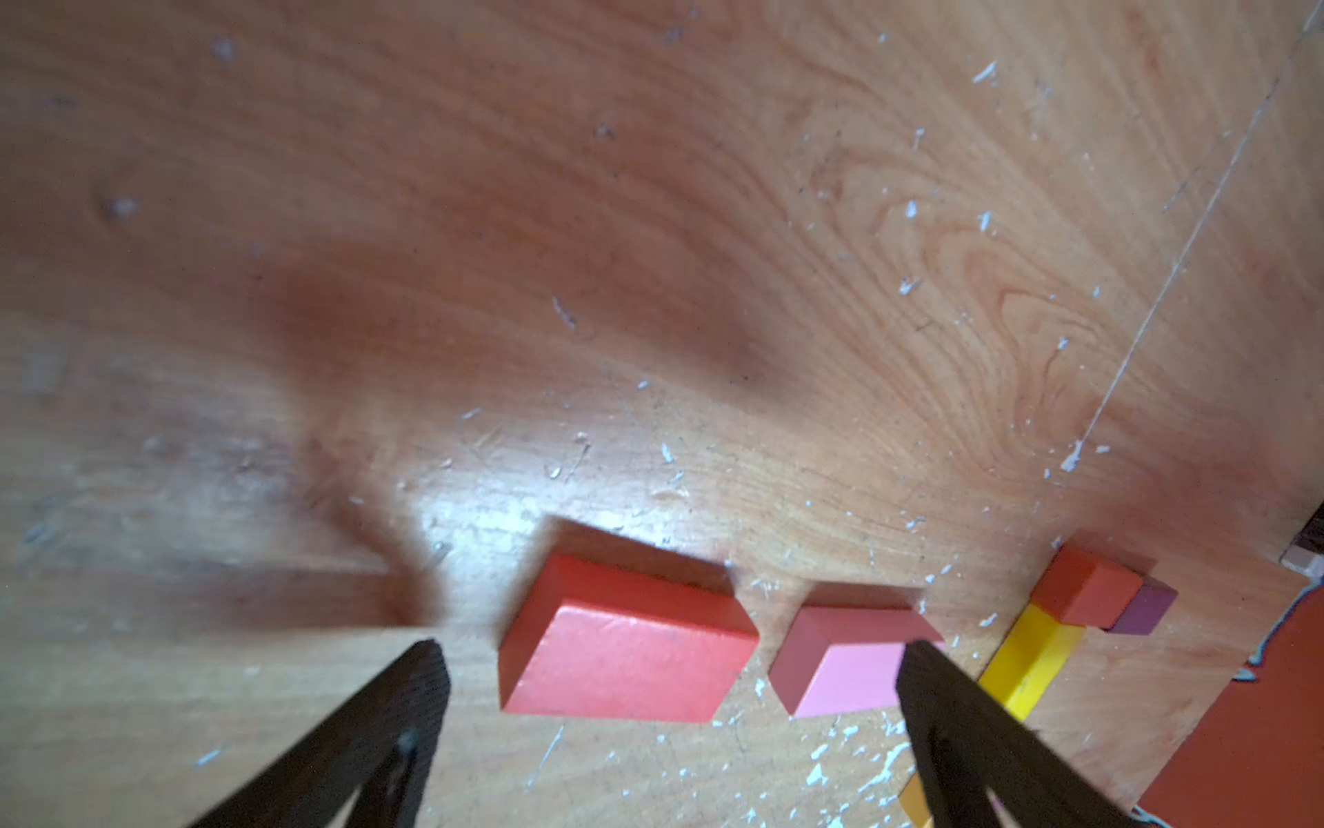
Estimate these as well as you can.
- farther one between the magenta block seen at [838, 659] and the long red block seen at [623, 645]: the magenta block
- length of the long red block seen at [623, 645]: 6.0 cm
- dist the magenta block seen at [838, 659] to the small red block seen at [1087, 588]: 14.3 cm
